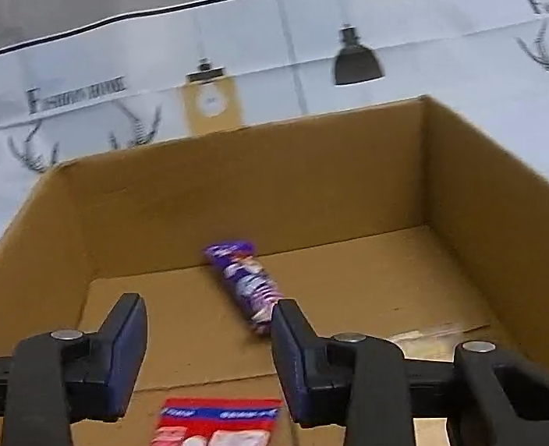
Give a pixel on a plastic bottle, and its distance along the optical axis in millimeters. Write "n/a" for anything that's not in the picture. n/a
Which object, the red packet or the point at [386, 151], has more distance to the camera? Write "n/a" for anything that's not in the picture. the point at [386, 151]
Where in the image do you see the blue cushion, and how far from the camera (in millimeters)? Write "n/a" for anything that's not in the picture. n/a
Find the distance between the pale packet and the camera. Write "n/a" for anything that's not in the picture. roughly 332 millimetres
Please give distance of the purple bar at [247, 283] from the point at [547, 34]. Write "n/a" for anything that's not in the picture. roughly 502 millimetres
